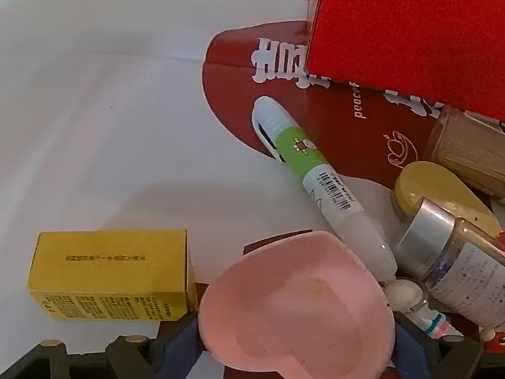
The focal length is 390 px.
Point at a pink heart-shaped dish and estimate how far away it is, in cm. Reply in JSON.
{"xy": [299, 309], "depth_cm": 13.8}
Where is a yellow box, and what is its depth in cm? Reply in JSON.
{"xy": [83, 274], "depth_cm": 13.8}
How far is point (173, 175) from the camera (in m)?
0.21
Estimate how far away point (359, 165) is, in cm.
23.0
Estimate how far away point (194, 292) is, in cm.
16.0
